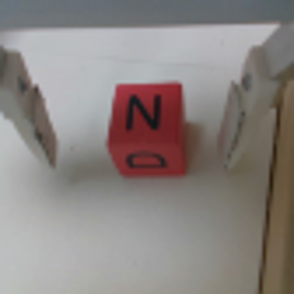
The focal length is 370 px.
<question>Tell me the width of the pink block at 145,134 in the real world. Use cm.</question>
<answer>Around 3.2 centimetres</answer>
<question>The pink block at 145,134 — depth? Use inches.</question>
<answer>Around 6.5 inches</answer>
